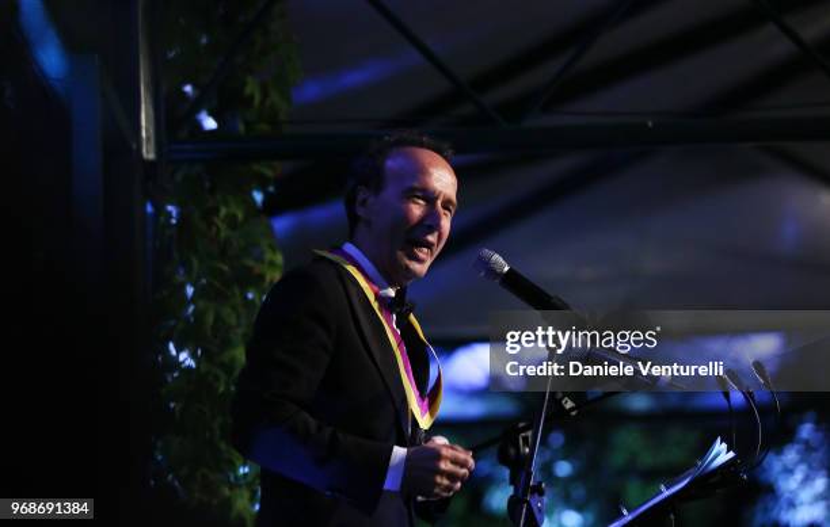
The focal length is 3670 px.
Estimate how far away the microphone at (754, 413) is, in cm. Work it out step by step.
Edge pixels: (732, 369), (757, 460)
Real size across the view ≈ 11.7 cm
Size in pixels = √((757 − 732)² + (460 − 369)²) = 94 px
Distance from the camera = focal length × real size / size in pixels = 3670 × 11.7 / 94 = 456.8 cm
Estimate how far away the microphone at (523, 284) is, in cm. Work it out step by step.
Edge pixels: (480, 249), (565, 310)
Real size across the view ≈ 12.9 cm
Size in pixels = √((565 − 480)² + (310 − 249)²) = 105 px
Distance from the camera = focal length × real size / size in pixels = 3670 × 12.9 / 105 = 450.9 cm
